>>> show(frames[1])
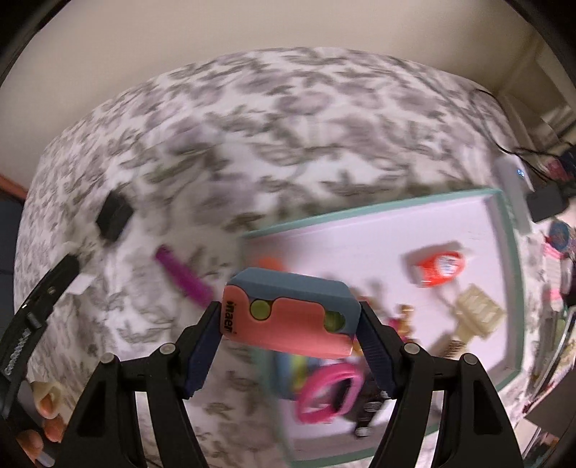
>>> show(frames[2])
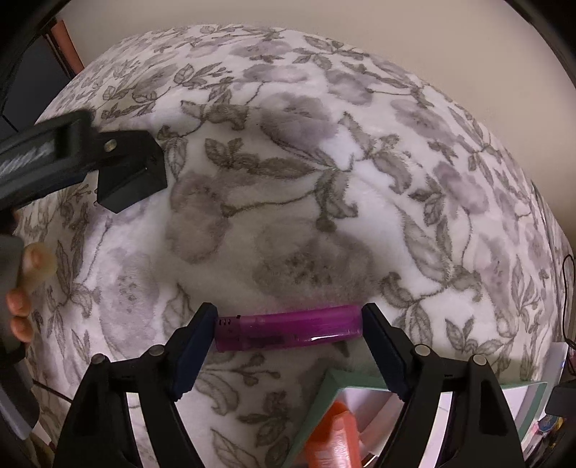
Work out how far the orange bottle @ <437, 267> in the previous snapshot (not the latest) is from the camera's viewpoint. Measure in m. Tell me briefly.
It's 0.162 meters away.
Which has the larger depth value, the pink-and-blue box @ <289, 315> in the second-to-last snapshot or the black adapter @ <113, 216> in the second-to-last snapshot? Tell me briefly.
The black adapter, I'd say.
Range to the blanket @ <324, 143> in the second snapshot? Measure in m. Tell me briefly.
About 0.142 meters.
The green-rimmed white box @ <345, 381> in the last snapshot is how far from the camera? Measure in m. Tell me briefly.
Its depth is about 0.088 meters.
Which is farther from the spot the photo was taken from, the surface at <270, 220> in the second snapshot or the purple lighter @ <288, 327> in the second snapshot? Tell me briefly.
My answer is the surface at <270, 220> in the second snapshot.
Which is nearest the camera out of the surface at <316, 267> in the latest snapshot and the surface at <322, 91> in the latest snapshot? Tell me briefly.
That's the surface at <316, 267> in the latest snapshot.
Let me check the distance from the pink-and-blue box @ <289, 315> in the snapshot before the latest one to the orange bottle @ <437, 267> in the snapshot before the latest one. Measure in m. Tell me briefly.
Close to 0.146 meters.
